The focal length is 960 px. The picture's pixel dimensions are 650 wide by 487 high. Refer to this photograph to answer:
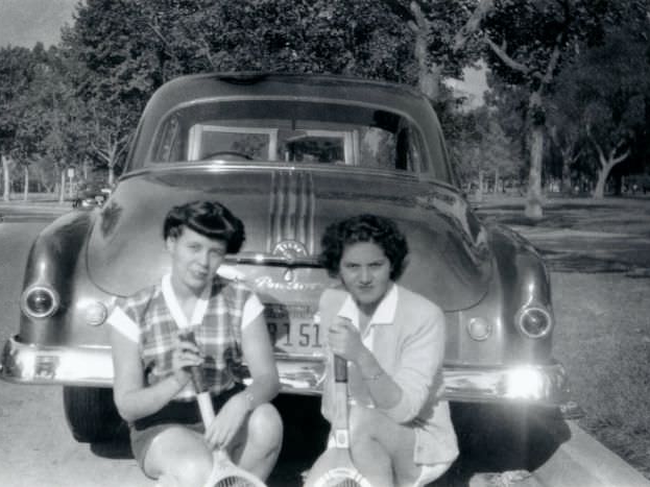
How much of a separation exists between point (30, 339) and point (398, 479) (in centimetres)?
163

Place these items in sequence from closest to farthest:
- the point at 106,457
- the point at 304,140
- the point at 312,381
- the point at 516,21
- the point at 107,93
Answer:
1. the point at 312,381
2. the point at 106,457
3. the point at 304,140
4. the point at 516,21
5. the point at 107,93

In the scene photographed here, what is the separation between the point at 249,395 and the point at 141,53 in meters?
20.6

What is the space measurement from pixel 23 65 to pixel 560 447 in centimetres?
551

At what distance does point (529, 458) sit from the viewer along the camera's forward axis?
458 cm

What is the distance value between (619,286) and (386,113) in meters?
7.17

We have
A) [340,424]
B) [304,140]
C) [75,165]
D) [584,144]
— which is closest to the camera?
[340,424]

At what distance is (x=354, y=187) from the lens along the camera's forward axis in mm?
4498

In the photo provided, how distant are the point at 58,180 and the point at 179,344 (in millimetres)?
79738

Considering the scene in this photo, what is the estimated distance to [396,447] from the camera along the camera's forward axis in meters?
3.16

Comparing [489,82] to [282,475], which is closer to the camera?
[282,475]

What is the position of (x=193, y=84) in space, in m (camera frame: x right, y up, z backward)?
(-0.72, 0.87, -5.28)

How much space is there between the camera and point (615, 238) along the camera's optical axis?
22.8 m

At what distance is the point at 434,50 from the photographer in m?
17.4

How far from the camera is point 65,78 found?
25861 millimetres

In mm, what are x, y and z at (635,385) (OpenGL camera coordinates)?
(1855, -847, -5783)

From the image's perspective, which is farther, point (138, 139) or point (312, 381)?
point (138, 139)

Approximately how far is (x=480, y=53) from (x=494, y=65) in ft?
21.2

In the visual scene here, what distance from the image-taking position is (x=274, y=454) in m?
3.14

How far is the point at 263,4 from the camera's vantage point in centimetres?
1479

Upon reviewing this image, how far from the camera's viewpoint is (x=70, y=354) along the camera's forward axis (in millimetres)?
3815

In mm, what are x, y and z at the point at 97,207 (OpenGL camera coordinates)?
(-1149, 184, -4860)

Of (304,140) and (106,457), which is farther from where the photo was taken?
(304,140)
